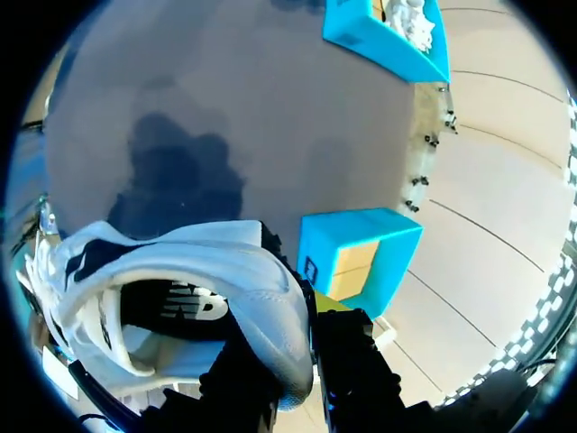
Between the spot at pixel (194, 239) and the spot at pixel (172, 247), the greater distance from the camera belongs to the spot at pixel (194, 239).
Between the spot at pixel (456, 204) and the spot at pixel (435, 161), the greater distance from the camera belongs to the spot at pixel (435, 161).
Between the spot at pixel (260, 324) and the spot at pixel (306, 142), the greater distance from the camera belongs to the spot at pixel (306, 142).
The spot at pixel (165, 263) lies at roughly 0.073 m from the camera.
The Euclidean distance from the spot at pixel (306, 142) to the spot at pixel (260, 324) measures 0.351 m.
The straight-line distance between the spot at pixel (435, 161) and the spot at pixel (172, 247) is 2.380 m.
